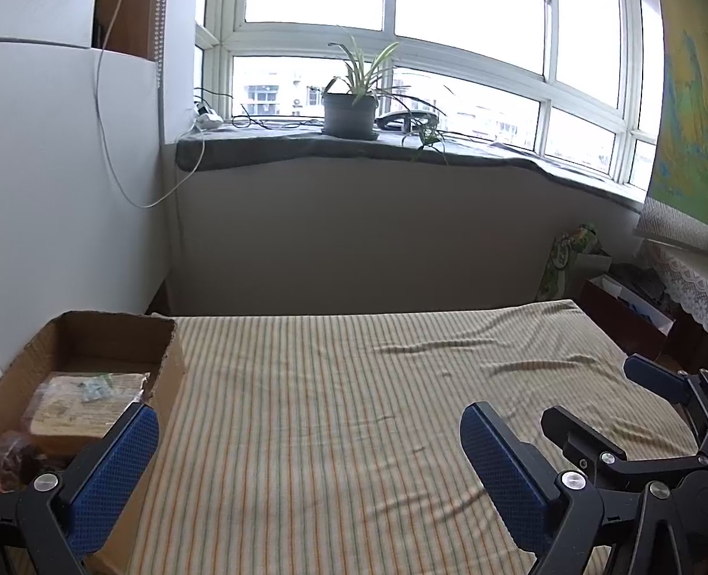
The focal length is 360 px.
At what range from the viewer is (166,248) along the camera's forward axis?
0.777 metres

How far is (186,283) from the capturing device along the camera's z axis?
852mm

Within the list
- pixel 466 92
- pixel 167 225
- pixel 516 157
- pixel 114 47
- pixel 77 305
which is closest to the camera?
pixel 77 305

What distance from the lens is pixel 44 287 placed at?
30.4cm

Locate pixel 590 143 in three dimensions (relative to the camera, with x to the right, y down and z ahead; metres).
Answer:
(1.430, -0.849, 1.669)

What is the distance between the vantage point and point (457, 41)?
134.8 cm

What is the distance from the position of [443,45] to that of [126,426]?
1771 millimetres

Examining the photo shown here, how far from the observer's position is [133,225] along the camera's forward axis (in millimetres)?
581

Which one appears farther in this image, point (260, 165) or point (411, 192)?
point (411, 192)

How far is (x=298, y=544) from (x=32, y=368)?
0.313m

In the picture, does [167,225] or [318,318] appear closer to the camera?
[318,318]

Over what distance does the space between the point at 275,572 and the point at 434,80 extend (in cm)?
174.2

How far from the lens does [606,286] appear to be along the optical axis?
2.868 feet

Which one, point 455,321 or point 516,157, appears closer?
point 455,321

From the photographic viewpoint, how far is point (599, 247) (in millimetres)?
952

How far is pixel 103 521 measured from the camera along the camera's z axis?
0.196 ft

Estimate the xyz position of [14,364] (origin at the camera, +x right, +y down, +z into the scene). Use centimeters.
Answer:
(-32.5, 7.3, 22.4)

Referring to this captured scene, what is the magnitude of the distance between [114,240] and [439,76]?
4.954 ft

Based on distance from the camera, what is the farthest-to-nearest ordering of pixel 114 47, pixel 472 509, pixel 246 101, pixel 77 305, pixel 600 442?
1. pixel 246 101
2. pixel 114 47
3. pixel 77 305
4. pixel 472 509
5. pixel 600 442

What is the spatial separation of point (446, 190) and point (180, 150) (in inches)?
25.02

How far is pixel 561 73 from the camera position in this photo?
1.431m

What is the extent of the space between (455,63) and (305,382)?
1.597m

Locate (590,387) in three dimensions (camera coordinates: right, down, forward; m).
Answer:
(0.324, 0.128, 0.395)
